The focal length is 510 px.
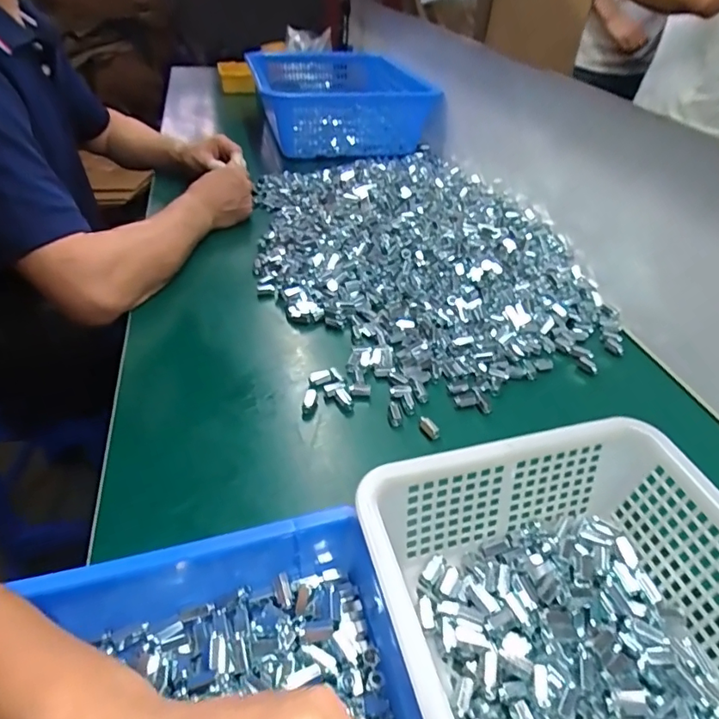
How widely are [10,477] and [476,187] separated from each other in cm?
115.4

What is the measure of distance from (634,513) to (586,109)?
524 mm

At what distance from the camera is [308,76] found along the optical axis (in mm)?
1306

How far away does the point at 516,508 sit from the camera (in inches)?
14.90

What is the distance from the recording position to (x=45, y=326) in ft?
2.311

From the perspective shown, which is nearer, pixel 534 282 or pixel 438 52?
pixel 534 282

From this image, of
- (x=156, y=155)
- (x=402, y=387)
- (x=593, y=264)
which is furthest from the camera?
(x=156, y=155)

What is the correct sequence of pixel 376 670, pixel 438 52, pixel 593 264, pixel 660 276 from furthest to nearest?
1. pixel 438 52
2. pixel 593 264
3. pixel 660 276
4. pixel 376 670

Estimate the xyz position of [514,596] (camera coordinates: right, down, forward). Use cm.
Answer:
(10.3, 15.7, 33.6)

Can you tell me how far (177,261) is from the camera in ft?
2.168

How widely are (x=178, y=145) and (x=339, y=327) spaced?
0.533 meters

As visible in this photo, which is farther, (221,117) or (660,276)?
(221,117)

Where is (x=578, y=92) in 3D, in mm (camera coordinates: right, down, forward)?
(281, -343, 649)

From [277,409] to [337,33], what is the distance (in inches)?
53.70

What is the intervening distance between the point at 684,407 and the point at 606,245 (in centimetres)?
23.0

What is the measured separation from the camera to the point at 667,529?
35.4 centimetres

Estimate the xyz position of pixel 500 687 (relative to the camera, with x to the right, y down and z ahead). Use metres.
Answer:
(0.085, 0.198, 0.304)

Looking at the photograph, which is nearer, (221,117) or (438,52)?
(438,52)

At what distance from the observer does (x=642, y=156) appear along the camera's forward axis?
1.971 ft

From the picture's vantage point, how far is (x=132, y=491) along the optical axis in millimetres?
442

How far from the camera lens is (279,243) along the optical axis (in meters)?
0.728

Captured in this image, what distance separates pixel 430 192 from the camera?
77.9 centimetres

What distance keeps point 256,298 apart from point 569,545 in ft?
1.447
